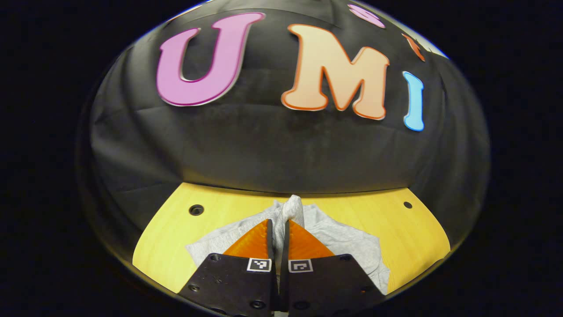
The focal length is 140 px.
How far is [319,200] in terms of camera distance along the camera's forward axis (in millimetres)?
467

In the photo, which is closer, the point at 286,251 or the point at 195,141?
the point at 286,251

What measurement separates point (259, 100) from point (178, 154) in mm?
299

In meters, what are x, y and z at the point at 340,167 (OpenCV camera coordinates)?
(0.189, 0.023, 0.428)

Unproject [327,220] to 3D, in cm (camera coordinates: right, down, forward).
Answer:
(12.4, 18.5, 34.1)

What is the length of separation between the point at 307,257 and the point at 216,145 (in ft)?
1.163

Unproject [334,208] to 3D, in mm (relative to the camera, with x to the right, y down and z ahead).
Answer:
(178, 182, 432)

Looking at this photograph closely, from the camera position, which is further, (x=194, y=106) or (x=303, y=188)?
(x=303, y=188)

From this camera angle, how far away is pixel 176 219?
296 millimetres

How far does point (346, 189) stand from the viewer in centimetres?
48.8

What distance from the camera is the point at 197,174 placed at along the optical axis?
0.398m

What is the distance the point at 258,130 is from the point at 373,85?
0.363 meters

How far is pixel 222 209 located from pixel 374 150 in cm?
54.3

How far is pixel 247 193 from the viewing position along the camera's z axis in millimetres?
465

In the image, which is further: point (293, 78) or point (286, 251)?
point (293, 78)

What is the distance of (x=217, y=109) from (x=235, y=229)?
1.089ft

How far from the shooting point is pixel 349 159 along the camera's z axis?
417 millimetres

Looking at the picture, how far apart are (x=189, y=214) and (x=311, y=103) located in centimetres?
49.0

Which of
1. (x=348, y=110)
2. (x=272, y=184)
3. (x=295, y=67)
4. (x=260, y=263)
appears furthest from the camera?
(x=272, y=184)

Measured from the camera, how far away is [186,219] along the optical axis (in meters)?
0.310

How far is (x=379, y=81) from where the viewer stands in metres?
0.278

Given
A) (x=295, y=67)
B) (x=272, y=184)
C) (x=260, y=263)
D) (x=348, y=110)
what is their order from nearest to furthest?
(x=260, y=263) → (x=295, y=67) → (x=348, y=110) → (x=272, y=184)

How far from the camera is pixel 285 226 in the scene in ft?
0.408
